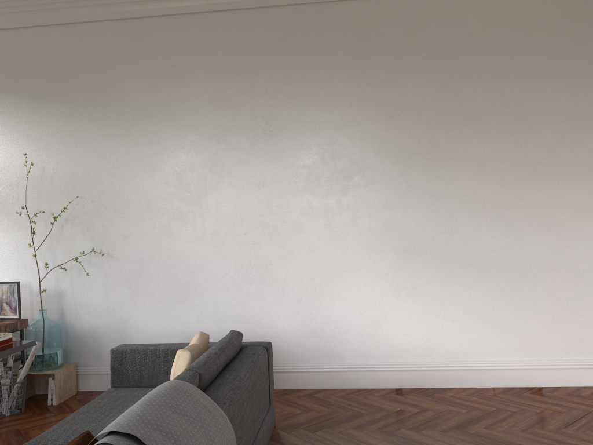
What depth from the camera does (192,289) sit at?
16.4ft

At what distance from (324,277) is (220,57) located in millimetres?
2351

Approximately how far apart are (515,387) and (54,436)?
3.79 m

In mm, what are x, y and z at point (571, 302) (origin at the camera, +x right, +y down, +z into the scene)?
(2489, 625, 4651)

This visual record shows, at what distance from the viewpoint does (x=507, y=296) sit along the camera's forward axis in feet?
15.4

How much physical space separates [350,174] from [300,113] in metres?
0.74

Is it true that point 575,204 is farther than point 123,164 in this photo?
No

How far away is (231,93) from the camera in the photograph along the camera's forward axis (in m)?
4.96

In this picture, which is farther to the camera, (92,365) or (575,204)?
(92,365)

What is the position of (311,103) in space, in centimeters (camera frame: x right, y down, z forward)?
(14, -124, 488)

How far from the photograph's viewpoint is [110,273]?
5.09 meters

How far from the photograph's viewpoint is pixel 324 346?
4.88 m

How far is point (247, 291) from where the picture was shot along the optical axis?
495 cm

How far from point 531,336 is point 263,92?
3.37 meters

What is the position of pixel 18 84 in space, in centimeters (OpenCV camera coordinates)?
(-281, -151, 518)

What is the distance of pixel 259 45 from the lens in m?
4.93

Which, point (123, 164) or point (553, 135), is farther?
point (123, 164)

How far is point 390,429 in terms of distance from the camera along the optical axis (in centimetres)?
380

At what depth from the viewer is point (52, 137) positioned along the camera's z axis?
5144 mm

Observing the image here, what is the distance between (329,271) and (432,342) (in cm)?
116

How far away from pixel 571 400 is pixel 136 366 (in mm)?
3538
